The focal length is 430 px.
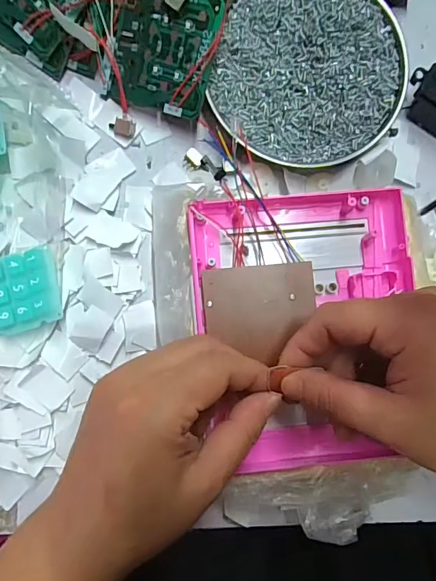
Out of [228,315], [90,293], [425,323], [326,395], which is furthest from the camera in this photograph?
[90,293]

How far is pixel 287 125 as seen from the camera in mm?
307

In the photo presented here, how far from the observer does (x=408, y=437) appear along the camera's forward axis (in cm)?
17.4

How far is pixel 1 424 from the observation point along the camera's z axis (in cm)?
28.3

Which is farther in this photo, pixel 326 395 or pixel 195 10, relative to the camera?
pixel 195 10

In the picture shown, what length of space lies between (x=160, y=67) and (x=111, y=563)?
283 mm

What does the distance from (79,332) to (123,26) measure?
20.0cm

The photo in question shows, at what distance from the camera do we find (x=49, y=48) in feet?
0.99

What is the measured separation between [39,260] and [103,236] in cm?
4.3

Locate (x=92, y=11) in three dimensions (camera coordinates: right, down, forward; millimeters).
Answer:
(-80, -178, 296)

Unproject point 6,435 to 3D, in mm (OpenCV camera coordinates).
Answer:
(-137, 95, 281)

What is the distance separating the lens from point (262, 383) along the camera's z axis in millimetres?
212

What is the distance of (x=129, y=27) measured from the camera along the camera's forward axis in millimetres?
294

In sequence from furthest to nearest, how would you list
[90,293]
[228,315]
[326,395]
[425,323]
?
[90,293], [228,315], [326,395], [425,323]

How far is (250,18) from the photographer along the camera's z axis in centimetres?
30.4

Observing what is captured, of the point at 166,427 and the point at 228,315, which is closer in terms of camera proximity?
the point at 166,427

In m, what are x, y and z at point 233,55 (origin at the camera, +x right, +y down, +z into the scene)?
(0.011, -0.158, 0.304)

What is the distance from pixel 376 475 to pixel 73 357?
0.682 feet

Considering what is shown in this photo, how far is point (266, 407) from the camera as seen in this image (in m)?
0.21

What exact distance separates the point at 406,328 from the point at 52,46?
0.29 m

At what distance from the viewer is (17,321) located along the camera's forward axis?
0.27 meters

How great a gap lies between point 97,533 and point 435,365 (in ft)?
0.51

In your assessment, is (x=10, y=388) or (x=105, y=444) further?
(x=10, y=388)
